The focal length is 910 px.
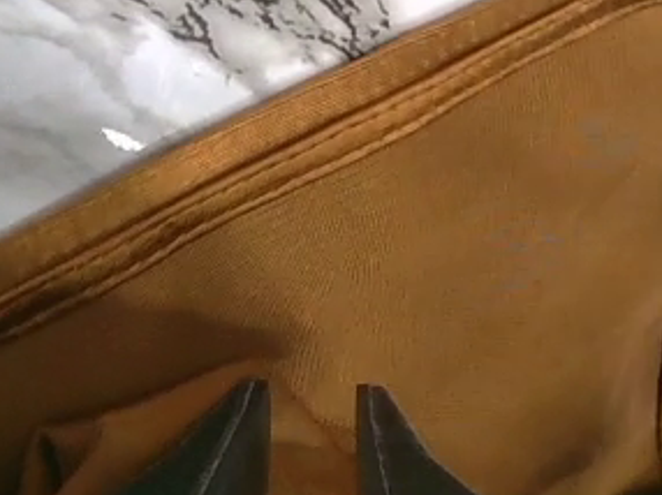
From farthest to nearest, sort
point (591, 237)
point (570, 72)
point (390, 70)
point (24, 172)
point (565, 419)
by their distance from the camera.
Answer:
point (565, 419) → point (591, 237) → point (570, 72) → point (390, 70) → point (24, 172)

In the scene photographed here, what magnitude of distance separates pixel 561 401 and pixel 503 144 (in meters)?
0.079

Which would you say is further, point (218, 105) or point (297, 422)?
point (297, 422)

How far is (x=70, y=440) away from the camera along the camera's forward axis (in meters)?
0.133

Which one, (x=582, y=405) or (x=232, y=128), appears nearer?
(x=232, y=128)

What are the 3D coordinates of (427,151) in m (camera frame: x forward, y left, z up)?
(0.152, -0.016, 0.016)

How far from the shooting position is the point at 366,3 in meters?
0.135

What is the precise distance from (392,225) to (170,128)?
4.6 centimetres

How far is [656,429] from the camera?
256 millimetres

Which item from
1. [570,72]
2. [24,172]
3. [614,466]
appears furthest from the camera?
[614,466]

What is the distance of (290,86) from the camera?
13.4cm

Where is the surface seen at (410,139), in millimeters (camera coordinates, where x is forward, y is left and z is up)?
(149, -13, 17)

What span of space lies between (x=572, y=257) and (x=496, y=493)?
6.5cm

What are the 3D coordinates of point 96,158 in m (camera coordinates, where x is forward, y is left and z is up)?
(0.122, 0.031, 0.012)

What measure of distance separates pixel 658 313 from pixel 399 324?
8.9cm

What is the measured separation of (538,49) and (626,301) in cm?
7.9

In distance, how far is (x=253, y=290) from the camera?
0.143 metres

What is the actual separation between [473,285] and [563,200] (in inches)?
1.00

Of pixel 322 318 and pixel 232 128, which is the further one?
pixel 322 318

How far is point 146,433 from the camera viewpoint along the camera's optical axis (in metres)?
0.136

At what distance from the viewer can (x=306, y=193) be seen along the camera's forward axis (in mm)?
141

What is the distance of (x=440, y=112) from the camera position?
150mm

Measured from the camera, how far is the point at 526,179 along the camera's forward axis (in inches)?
6.71
